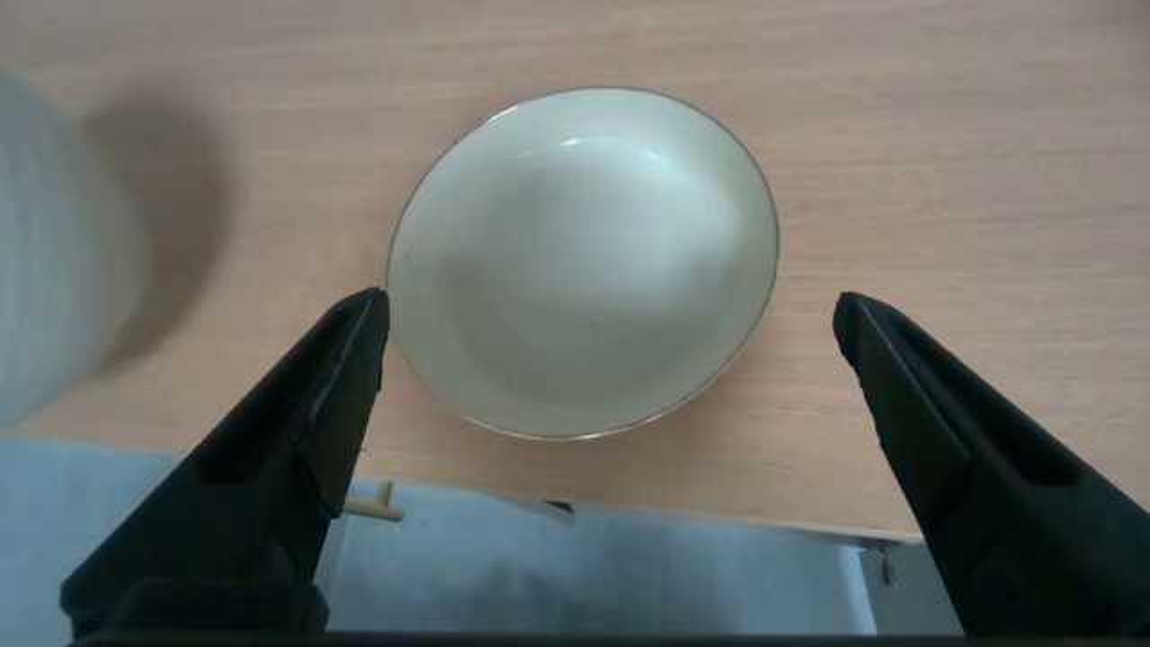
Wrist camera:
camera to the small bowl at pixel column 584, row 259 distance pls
Around 9.8 in.
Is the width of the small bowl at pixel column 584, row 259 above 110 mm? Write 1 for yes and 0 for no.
1
